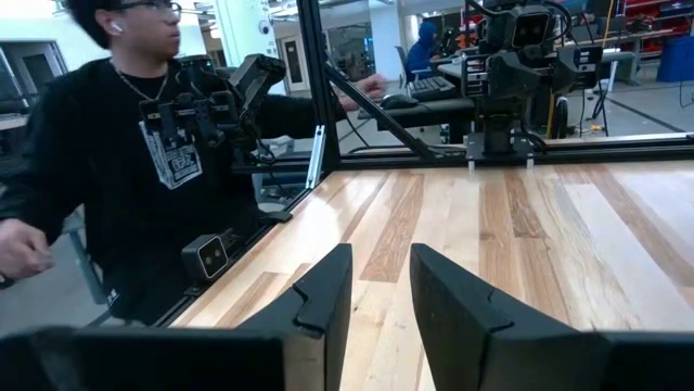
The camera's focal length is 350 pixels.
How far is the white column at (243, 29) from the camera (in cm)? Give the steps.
Actual size ≈ 53.0 cm
Edges: (221, 34), (269, 24)
Apparent size = √((269 − 221)² + (34 − 24)²) = 49 px
Distance from the camera = focal length × actual size / apparent size = 350 × 53.0 / 49 = 378.6 cm
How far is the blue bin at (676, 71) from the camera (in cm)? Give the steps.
Actual size ≈ 53.7 cm
Edges: (675, 39), (675, 80)
Apparent size = 80 − 39 = 41 px
Distance from the camera = focal length × actual size / apparent size = 350 × 53.7 / 41 = 458.4 cm
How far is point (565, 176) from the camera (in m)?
0.61
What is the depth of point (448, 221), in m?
0.52
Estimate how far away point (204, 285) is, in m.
0.45
